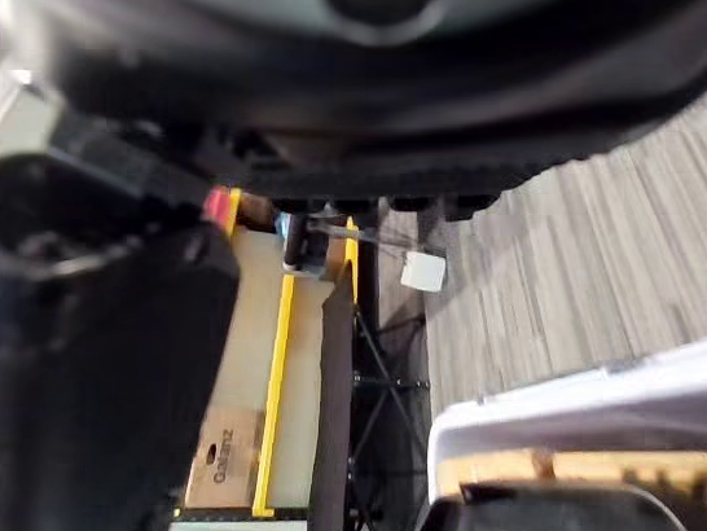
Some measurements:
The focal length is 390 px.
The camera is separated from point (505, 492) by 11.0 inches.
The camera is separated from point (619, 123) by 2.2 inches.
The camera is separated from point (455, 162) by 2.5 inches.
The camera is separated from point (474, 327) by 52.6 inches.
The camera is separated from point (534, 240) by 44.4 inches.
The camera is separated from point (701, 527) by 6.6 inches.
